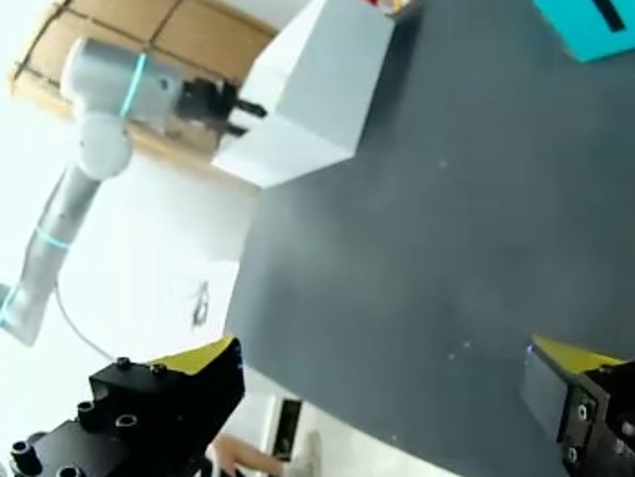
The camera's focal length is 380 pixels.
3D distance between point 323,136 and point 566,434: 51.4 cm.
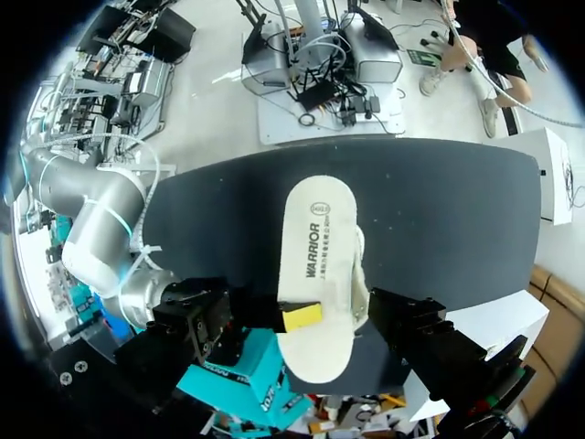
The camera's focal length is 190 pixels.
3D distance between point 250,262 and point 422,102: 124.6 cm.
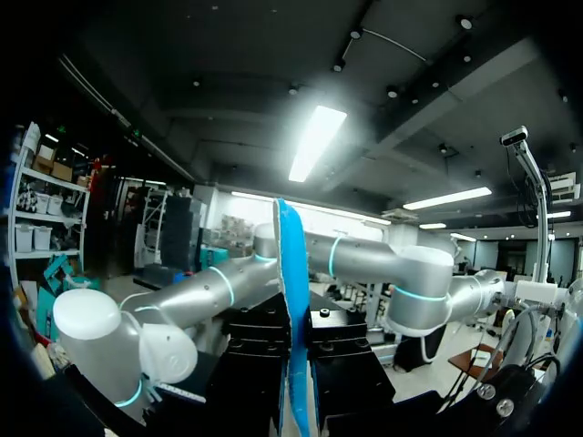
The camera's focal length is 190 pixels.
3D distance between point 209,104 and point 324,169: 253.0 cm.
